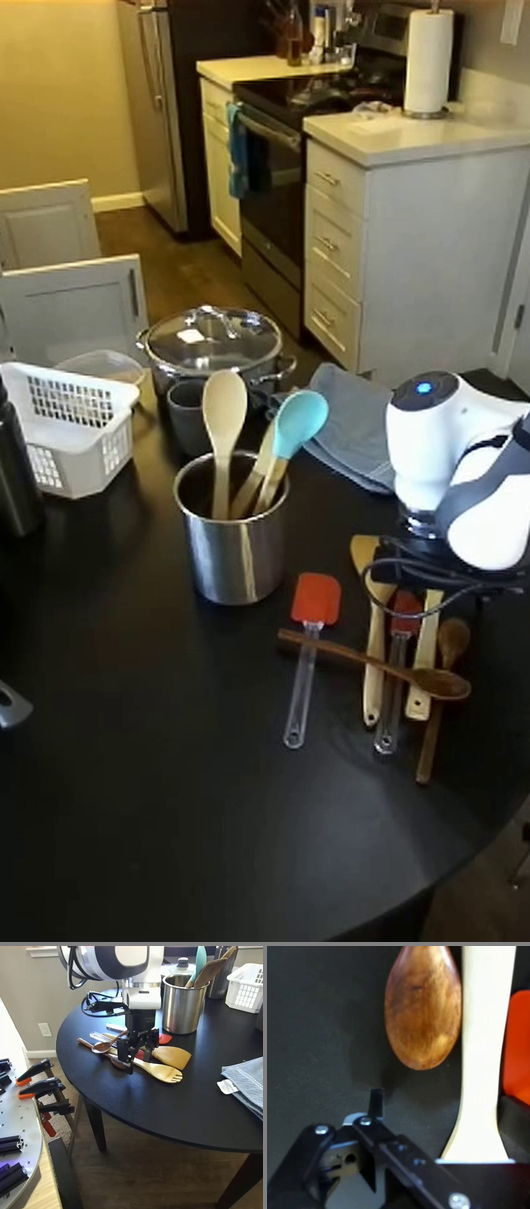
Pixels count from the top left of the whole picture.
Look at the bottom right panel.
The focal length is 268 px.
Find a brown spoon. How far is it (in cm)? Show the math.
Location: (422, 1012)
Endpoints: (384, 1008), (461, 1008)
Apparent size = 461 - 384 = 77 px
Actual size ≈ 3.8 cm
Distance = focal length · actual size / apparent size = 268 · 3.8 / 77 = 13.2 cm
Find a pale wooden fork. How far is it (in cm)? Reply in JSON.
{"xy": [484, 1055], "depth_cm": 14.0}
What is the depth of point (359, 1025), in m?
0.15
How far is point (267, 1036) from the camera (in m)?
0.17
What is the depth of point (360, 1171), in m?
0.12
